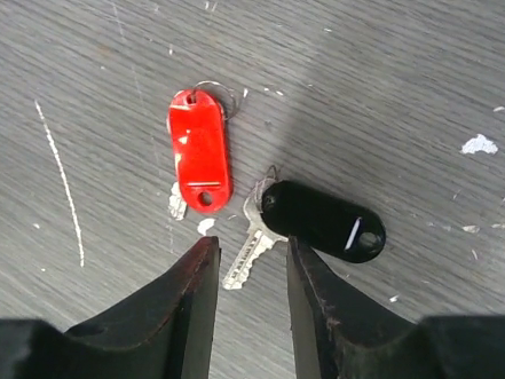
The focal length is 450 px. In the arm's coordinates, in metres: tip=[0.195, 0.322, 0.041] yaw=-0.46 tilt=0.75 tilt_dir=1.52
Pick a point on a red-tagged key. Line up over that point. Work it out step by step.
Red-tagged key: at (197, 120)
Going straight down, the gripper lands at: (274, 230)
Error right in the image ≈ -0.029 m
Error up in the image ≈ 0.040 m
Image right, in the arm's axes = (cos(yaw), sin(yaw)) = (cos(-0.46), sin(-0.46)) = (0.896, -0.444)
Image up, in the arm's axes = (-sin(yaw), cos(yaw)) = (0.444, 0.896)
Move = error right · image right + error up · image up = -0.029 · (0.896, -0.444) + 0.040 · (0.444, 0.896) = (-0.008, 0.049) m
New position = tip + move = (0.195, 0.322) + (-0.008, 0.049) = (0.187, 0.371) m
Distance to move = √((-0.008)² + 0.049²) = 0.050 m
Already lined up (within 0.02 m)? 0.050 ≥ 0.02, so no
